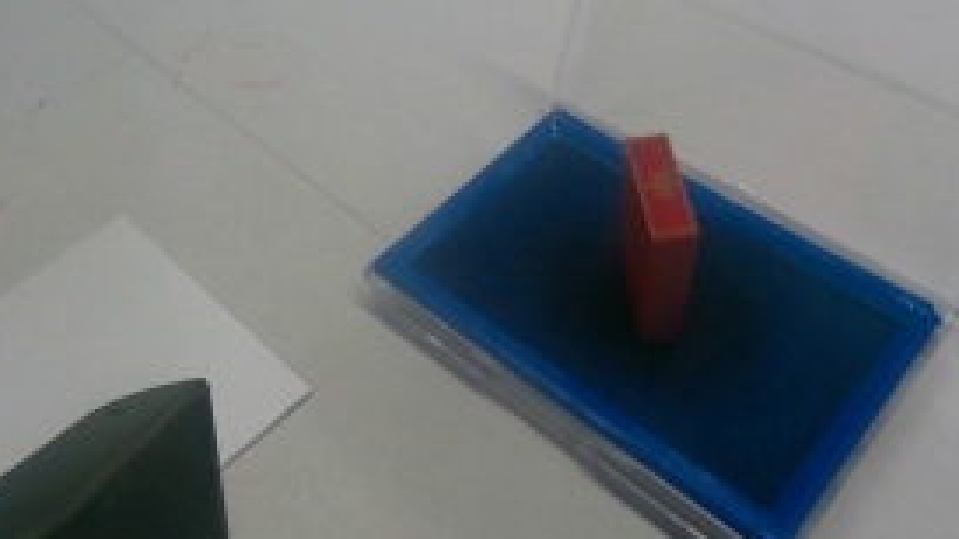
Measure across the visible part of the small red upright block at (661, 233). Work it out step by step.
True span ≈ 5.1 cm
Edge pixels: (661, 134), (661, 341)
Apparent span = 341 - 134 = 207 px
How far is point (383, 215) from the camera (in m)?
0.251
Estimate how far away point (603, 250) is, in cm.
21.7
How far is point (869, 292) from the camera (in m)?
0.201
